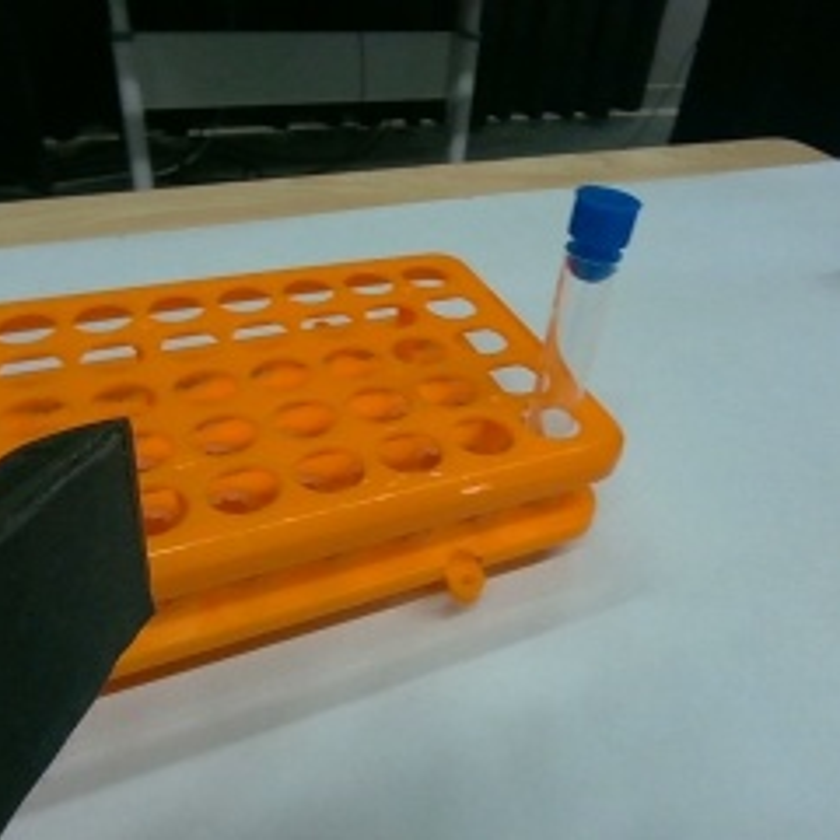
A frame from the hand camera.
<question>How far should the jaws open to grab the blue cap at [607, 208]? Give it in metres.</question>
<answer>Maybe 0.014 metres.</answer>
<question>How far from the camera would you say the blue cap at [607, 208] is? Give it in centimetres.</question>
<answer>About 18.0 centimetres.</answer>
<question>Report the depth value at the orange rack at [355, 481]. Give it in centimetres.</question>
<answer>19.9 centimetres.</answer>
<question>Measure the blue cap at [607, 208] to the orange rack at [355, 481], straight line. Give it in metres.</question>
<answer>About 0.093 metres, straight-line.</answer>
